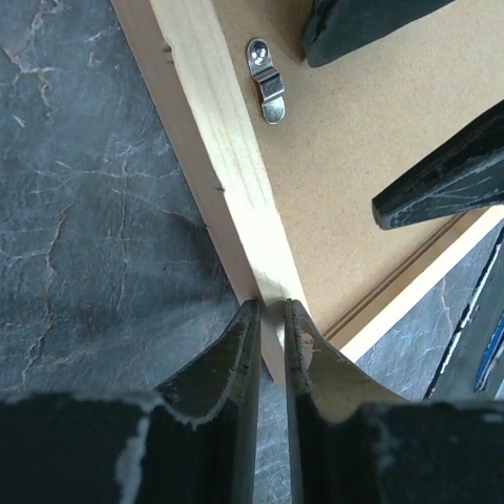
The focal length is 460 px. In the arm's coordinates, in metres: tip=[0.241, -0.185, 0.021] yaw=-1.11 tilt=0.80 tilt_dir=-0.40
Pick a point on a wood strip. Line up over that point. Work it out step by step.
Wood strip: pixel (354, 335)
Where the gripper would land: (243, 292)
Offset right in the picture ≈ 0.043 m
Offset up in the picture ≈ -0.027 m
Picture right, in the arm's axes = (cos(yaw), sin(yaw)) = (cos(-1.11), sin(-1.11)) = (0.445, -0.896)
Picture up, in the arm's axes = (-sin(yaw), cos(yaw)) = (0.896, 0.445)
Move = offset right · picture right + offset up · picture up = 0.043 · (0.445, -0.896) + (-0.027) · (0.896, 0.445) = (-0.005, -0.051) m
Target = tip + move = (0.241, -0.185) + (-0.005, -0.051) = (0.236, -0.236) m
Distance to move = √((-0.005)² + (-0.051)²) = 0.051 m
Lined up to begin with (within 0.02 m)? 0.051 ≥ 0.02, so no
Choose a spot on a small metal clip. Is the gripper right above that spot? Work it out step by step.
Small metal clip: pixel (265, 74)
Where the gripper would land: (243, 292)
Offset right in the picture ≈ 0.002 m
Offset up in the picture ≈ 0.072 m
Picture right, in the arm's axes = (cos(yaw), sin(yaw)) = (cos(-1.11), sin(-1.11)) = (0.445, -0.896)
Picture up, in the arm's axes = (-sin(yaw), cos(yaw)) = (0.896, 0.445)
Move = offset right · picture right + offset up · picture up = 0.002 · (0.445, -0.896) + 0.072 · (0.896, 0.445) = (0.065, 0.030) m
Target = tip + move = (0.241, -0.185) + (0.065, 0.030) = (0.306, -0.155) m
Distance to move = √(0.065² + 0.030²) = 0.072 m
Lined up (within 0.02 m)? 0.072 ≥ 0.02, so no
